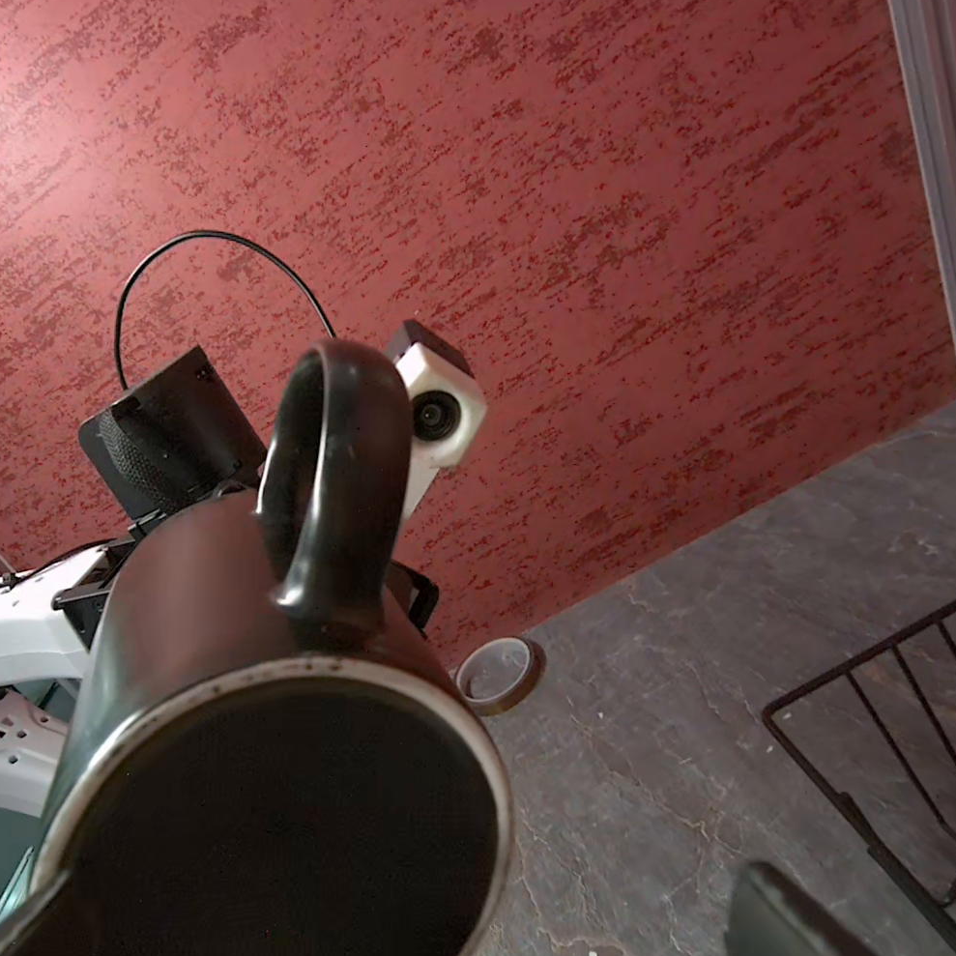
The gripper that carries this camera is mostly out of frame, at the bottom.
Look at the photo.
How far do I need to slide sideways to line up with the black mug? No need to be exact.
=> Left 0.02 metres.
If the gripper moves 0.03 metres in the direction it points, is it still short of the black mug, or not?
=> No.
